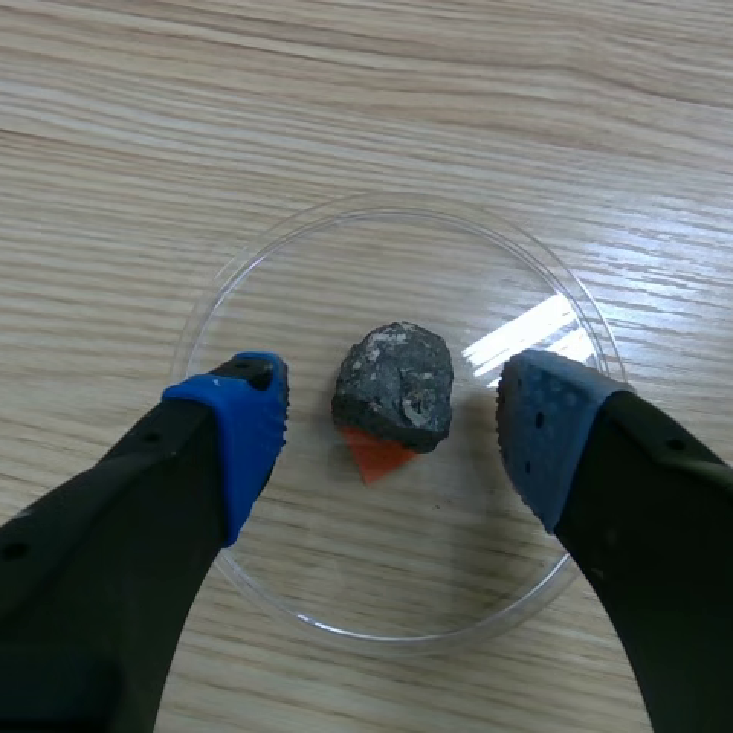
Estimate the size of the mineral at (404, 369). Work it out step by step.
Actual size ≈ 2.3 cm
Edges: (381, 438), (419, 327)
Size in pixels = √((419 - 381)² + (438 - 327)²) = 117 px
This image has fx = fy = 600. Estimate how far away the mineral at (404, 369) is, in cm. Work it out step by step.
Depth = focal length · actual size / size in pixels = 600 · 2.3 / 117 = 11.8 cm
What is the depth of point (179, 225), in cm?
14.0
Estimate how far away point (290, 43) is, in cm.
14.9
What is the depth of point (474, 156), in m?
0.141
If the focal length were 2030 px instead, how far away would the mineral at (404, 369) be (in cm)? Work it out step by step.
Depth = focal length · actual size / size in pixels = 2030 · 2.3 / 117 = 39.9 cm
